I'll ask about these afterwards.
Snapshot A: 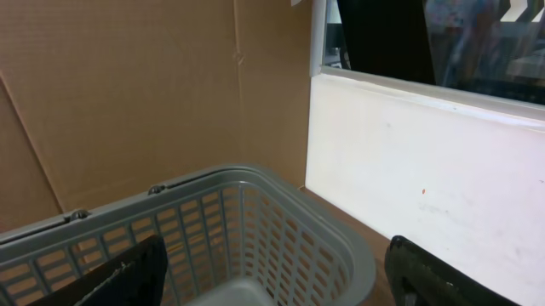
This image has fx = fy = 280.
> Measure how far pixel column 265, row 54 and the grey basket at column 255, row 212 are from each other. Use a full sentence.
The direct distance between pixel column 265, row 54 and the grey basket at column 255, row 212 works out to 35.8 cm.
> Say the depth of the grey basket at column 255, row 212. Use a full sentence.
The depth of the grey basket at column 255, row 212 is 47.0 cm.
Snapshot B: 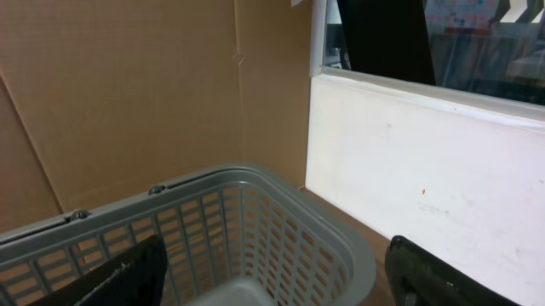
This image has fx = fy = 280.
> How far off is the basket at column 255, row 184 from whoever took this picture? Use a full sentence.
The distance from the camera to the basket at column 255, row 184 comes out to 45.3 cm.
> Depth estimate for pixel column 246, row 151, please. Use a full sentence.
The image puts pixel column 246, row 151 at a depth of 68.8 cm.
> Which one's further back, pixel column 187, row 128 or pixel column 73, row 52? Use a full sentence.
Of pixel column 187, row 128 and pixel column 73, row 52, the more remote from the camera is pixel column 187, row 128.
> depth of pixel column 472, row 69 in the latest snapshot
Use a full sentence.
From the lens, pixel column 472, row 69 in the latest snapshot is about 49.5 cm away.
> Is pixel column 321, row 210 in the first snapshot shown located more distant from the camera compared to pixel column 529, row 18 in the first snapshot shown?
no
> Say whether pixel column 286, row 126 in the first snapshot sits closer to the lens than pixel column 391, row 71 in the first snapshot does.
no
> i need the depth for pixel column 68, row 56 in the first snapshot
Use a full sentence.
Judging by eye, pixel column 68, row 56 in the first snapshot is 40.7 cm from the camera.
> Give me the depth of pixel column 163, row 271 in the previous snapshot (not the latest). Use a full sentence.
Pixel column 163, row 271 in the previous snapshot (not the latest) appears at a camera distance of 9.9 cm.
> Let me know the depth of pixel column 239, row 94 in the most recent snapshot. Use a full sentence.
Seen from the camera, pixel column 239, row 94 in the most recent snapshot lies at a depth of 61.6 cm.
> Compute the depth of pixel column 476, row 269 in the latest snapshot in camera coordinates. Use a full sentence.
The distance between the lens and pixel column 476, row 269 in the latest snapshot is 54.9 cm.
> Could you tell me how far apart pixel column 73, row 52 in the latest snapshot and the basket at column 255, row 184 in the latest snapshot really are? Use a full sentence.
Taking depth into account, pixel column 73, row 52 in the latest snapshot and the basket at column 255, row 184 in the latest snapshot are 33.8 cm apart.
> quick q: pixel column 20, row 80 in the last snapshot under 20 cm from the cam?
no
